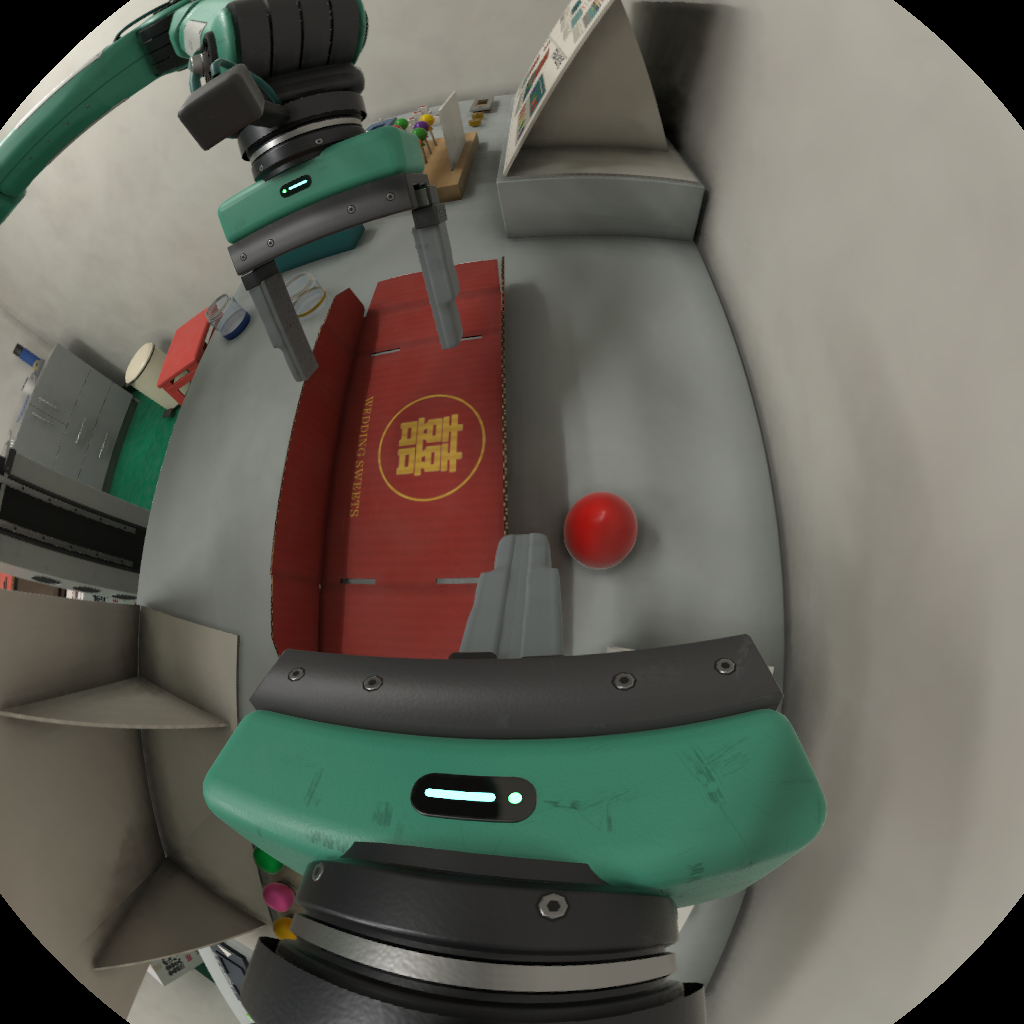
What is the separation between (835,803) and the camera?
0.12 meters

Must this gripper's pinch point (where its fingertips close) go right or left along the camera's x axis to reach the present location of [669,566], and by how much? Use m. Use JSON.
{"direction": "right", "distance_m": 0.097}

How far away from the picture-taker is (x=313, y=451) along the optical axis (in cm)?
26.5

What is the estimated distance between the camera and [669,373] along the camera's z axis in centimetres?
27.5

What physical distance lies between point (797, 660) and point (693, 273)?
1.167 feet

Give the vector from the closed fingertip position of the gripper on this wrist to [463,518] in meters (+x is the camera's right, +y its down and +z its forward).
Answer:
(-0.039, -0.014, 0.097)

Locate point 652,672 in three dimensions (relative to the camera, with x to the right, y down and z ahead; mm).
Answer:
(27, 31, 66)

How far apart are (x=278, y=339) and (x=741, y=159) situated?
15.04 inches

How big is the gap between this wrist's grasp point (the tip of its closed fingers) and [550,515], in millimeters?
95

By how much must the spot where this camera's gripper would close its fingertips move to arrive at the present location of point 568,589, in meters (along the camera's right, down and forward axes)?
(0.030, 0.031, 0.077)

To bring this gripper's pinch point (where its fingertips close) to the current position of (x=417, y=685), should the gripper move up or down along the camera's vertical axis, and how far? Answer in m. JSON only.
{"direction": "down", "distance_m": 0.017}

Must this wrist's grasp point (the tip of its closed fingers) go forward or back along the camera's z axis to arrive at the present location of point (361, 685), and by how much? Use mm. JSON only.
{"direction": "back", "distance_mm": 93}

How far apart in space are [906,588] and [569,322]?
0.30 meters

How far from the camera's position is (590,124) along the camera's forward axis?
0.832 ft

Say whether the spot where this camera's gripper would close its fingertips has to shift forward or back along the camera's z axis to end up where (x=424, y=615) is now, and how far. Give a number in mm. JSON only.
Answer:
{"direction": "forward", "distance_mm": 82}

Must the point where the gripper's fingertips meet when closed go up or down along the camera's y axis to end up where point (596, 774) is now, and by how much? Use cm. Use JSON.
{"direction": "down", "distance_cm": 2.1}

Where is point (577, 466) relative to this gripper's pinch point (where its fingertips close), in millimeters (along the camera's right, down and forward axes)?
(39, -50, 99)

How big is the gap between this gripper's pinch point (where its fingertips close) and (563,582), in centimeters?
8.7

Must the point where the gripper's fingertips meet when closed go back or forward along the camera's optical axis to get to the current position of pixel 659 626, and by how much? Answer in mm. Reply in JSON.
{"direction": "forward", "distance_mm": 62}

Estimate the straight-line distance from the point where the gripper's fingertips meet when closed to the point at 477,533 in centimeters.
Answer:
9.7
